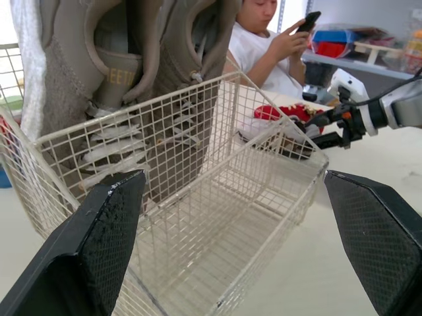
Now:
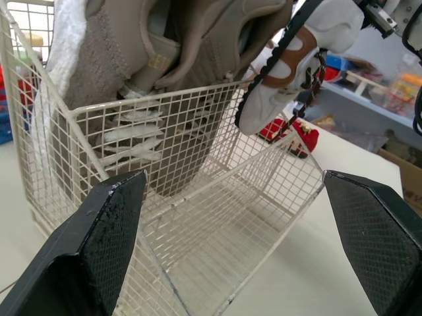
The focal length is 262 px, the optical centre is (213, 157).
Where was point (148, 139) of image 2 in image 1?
[132, 150]
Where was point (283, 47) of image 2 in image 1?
moved
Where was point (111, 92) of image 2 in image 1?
[78, 114]
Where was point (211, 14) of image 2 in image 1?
[163, 19]
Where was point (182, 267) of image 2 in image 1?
[194, 269]
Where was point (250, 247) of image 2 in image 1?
[262, 239]
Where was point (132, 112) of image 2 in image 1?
[107, 129]
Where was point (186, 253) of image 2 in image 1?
[197, 254]
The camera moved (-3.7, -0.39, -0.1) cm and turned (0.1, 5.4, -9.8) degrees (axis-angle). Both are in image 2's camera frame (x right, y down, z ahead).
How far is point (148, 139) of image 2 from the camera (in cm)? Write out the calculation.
Same point in image 1: (132, 150)
Lens distortion: small
Corrected for the turn = (132, 150) rotated by (-0.1, -5.4, 9.8) degrees = (107, 134)
Disparity in x = 107 - 148 = -41 px
Pixels from centre = 107 - 213 = -106 px
Depth = (focal length * move right - pixels from centre * move ahead) / disparity = (262 * (-3.7) - (-106) * (-0.1)) / (-41) = (-969.4 - 10.6) / (-41) = -980 / (-41) = 23.9 cm
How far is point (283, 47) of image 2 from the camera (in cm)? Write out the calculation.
Same point in image 1: it moved, so can't triangulate
Depth by eye ~ 24.0 cm
